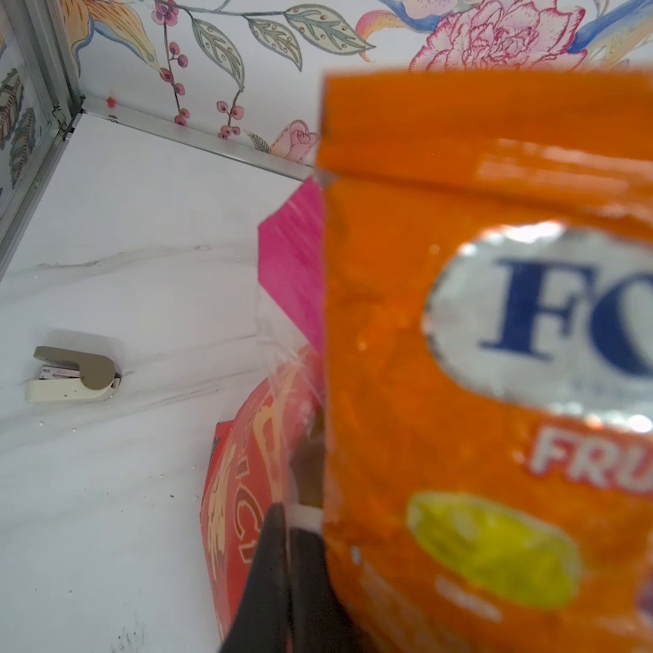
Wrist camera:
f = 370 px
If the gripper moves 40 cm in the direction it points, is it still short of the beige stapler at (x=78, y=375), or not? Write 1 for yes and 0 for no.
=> 0
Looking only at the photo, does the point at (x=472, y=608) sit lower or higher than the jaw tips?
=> lower
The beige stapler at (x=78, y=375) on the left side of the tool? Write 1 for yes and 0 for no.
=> 1
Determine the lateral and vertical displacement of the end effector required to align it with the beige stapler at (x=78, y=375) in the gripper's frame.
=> 16.8 cm to the left; 8.1 cm down
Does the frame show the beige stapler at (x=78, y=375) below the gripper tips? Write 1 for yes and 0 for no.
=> 0
